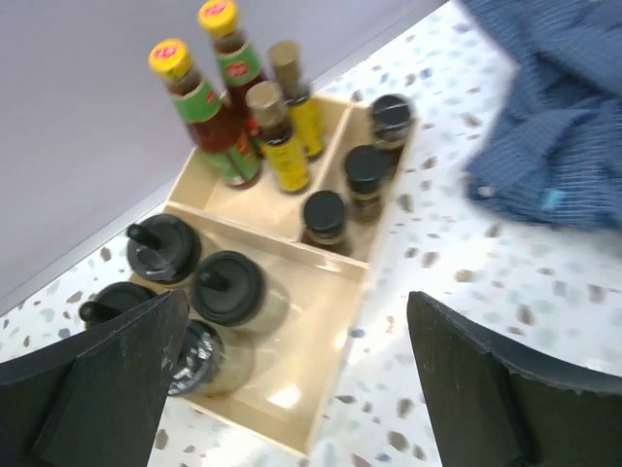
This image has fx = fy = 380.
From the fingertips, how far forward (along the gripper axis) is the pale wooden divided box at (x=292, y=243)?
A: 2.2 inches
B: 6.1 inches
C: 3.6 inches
B: 6.1 inches
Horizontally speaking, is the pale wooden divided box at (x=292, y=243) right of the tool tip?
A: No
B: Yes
A: No
